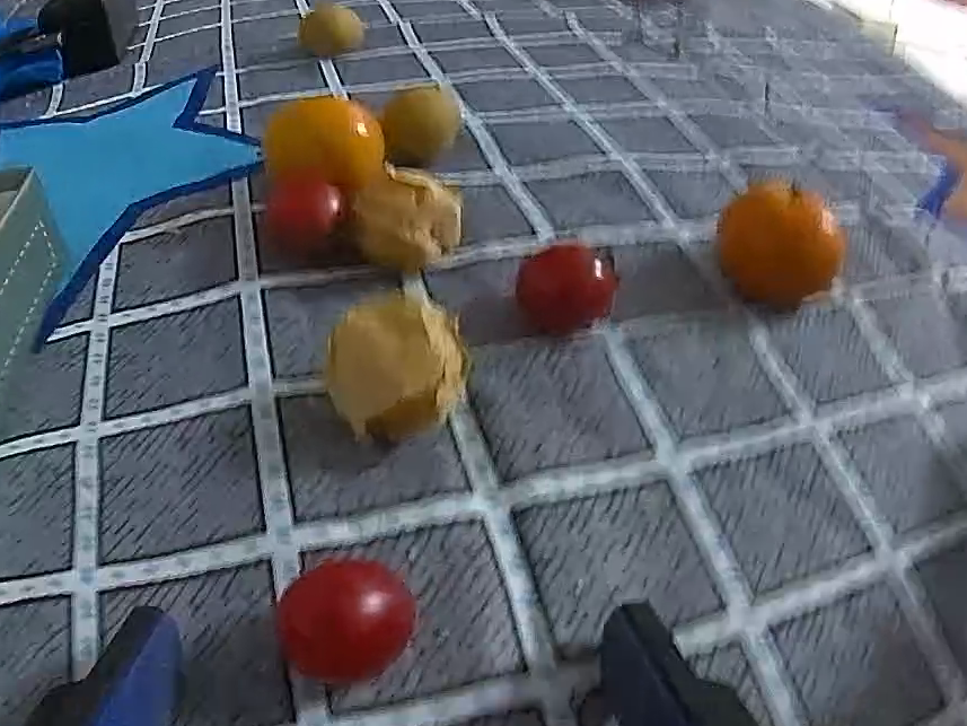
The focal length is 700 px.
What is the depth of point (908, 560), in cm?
12.4
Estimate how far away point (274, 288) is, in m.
0.180
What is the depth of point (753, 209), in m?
0.161
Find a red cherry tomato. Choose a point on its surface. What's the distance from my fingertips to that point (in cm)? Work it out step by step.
Where the fingertips would meet: pixel (387, 619), depth ~ 13.1 cm
Red cherry tomato: pixel (346, 619), depth ~ 10.5 cm
Ahead = object depth - fingertip depth = 10.5 - 13.1 = -2.6 cm
Right of the fingertips ~ -0.6 cm
Down from the fingertips ~ -0.7 cm
Total distance = sqrt(ahead**2 + right**2 + down**2) = sqrt((-2.6)**2 + (-0.6)**2 + (-0.7)**2) = 2.8 cm
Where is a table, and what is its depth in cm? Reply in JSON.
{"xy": [632, 458], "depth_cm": 14.3}
